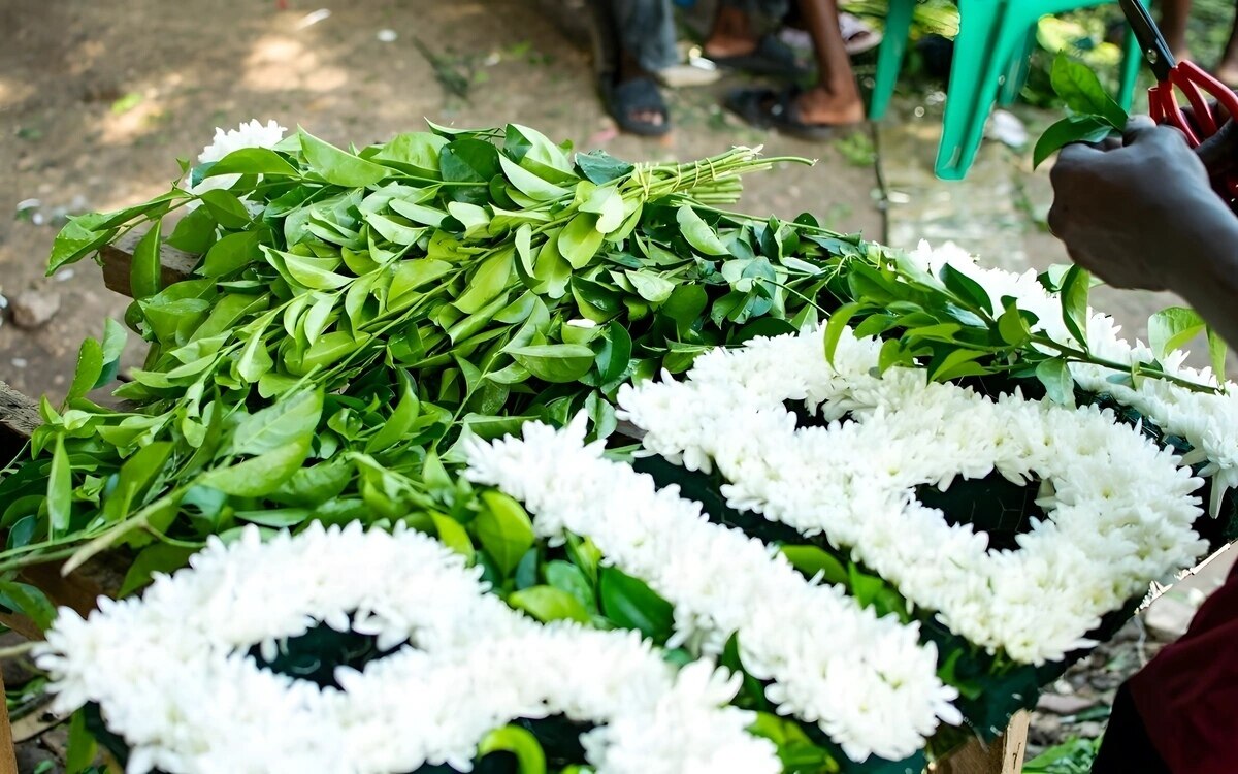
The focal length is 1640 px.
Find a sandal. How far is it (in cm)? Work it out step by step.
Location: (775, 113)
Edges: (726, 94), (832, 134)
Size in the image = √((832 - 726)² + (134 - 94)²) = 113 px
Real size ≈ 18.0 cm
Distance from the camera = focal length × real size / size in the image = 1640 × 18.0 / 113 = 261.2 cm
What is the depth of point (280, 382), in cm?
99.4
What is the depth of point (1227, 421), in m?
0.994
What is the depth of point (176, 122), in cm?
238.4
